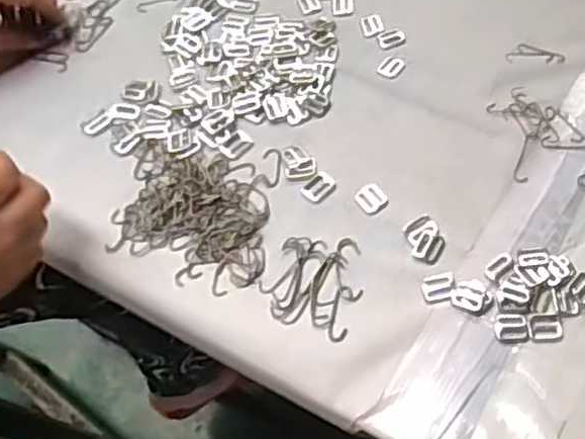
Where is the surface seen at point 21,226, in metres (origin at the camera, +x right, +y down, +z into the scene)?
(-0.156, 0.002, 0.465)

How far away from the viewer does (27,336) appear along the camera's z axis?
1.460 m

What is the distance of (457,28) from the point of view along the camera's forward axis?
21.67 inches

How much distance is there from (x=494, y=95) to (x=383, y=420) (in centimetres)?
26.4

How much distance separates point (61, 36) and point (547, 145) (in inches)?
16.45

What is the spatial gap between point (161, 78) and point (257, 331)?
0.237 metres

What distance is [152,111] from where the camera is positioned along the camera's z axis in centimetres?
56.4

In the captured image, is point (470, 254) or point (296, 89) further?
point (296, 89)

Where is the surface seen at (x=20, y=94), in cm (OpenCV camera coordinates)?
(-20.7, -10.3, 60.5)

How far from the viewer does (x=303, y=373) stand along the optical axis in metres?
0.440

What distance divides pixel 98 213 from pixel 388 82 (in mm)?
234

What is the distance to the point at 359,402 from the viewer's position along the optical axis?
42.3 cm

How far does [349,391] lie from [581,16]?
0.375m

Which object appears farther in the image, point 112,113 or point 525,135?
point 112,113

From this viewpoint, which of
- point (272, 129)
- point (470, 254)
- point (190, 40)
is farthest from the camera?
point (190, 40)

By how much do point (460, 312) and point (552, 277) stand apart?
2.64 inches

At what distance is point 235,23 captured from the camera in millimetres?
594

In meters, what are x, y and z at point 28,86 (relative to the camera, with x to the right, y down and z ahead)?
(-0.202, -0.110, 0.606)

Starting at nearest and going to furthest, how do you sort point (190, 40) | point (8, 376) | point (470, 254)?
point (470, 254) < point (190, 40) < point (8, 376)

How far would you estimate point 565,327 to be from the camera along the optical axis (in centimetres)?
41.1

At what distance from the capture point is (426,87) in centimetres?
52.6

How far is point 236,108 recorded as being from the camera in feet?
1.803

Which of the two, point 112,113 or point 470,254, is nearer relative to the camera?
point 470,254
